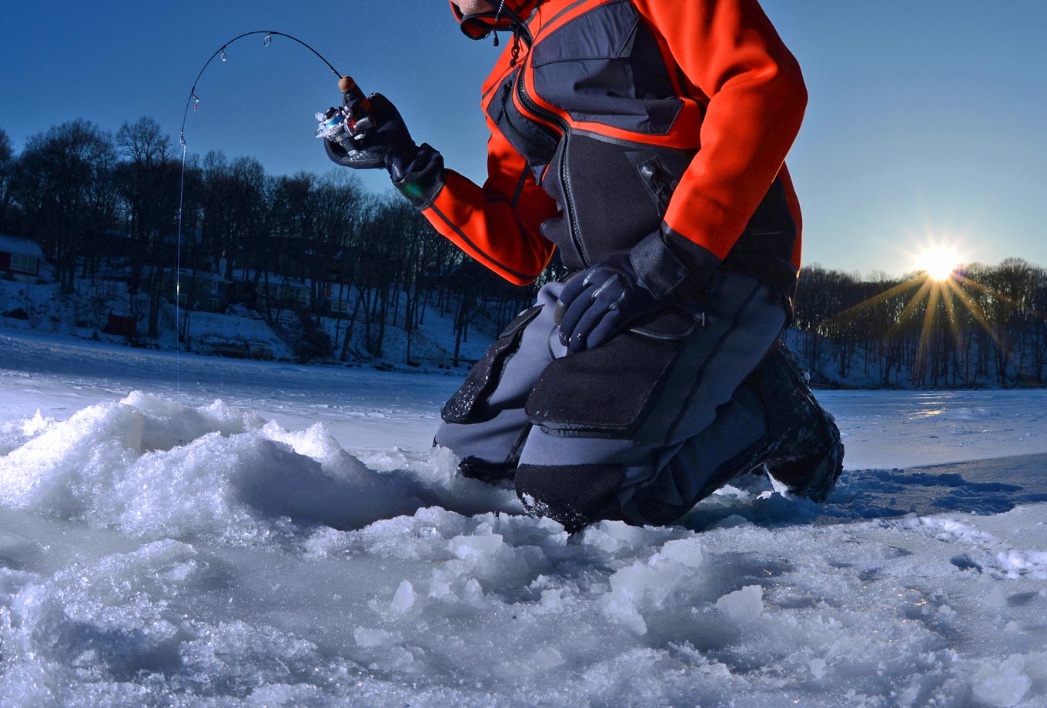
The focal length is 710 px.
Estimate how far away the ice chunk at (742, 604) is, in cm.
83.2
